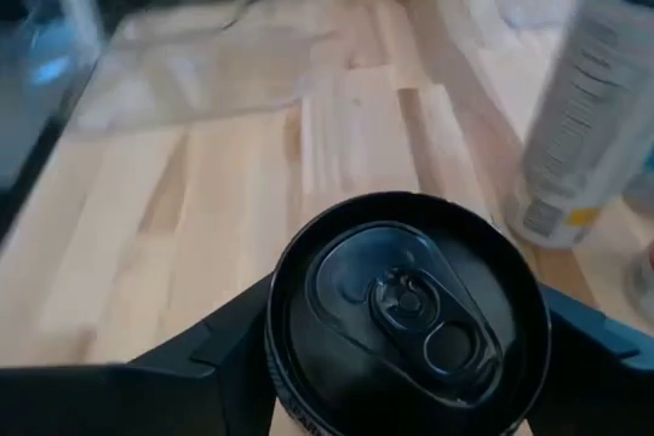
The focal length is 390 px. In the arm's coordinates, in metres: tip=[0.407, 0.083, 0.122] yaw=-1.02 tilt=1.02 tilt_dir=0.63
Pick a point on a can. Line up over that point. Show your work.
Can: at (643, 53)
Where the gripper would land: (393, 284)
Error right in the image ≈ 0.094 m
Error up in the image ≈ 0.079 m
Image right, in the arm's axes = (cos(yaw), sin(yaw)) = (cos(-1.02), sin(-1.02)) = (0.523, -0.852)
Image up, in the arm's axes = (-sin(yaw), cos(yaw)) = (0.852, 0.523)
Move = error right * image right + error up * image up = 0.094 * (0.523, -0.852) + 0.079 * (0.852, 0.523) = (0.116, -0.039) m
New position = tip + move = (0.407, 0.083) + (0.116, -0.039) = (0.523, 0.044) m
Distance to move = sqrt(0.116^2 + (-0.039)^2) = 0.122 m
Lined up before the move (within 0.02 m)? 0.122 >= 0.02, so no
